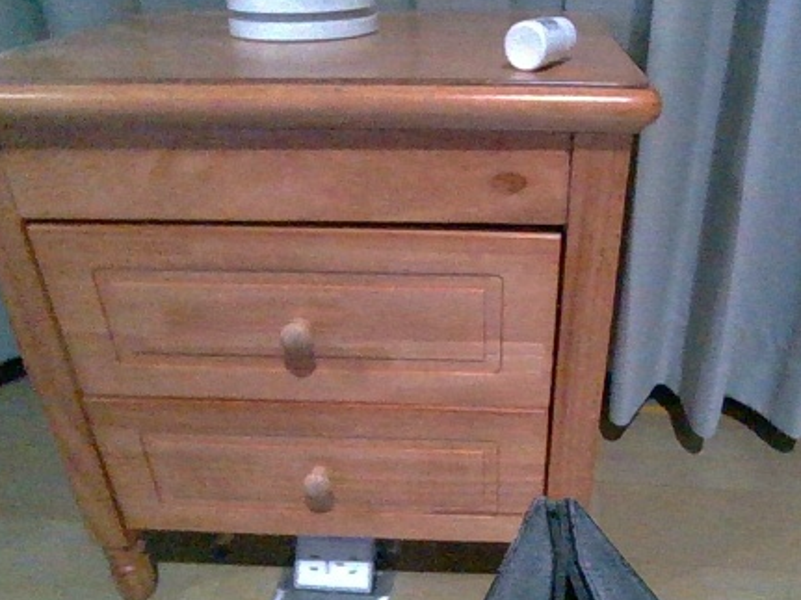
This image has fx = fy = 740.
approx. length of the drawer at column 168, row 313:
38 cm
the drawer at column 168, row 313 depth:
56 cm
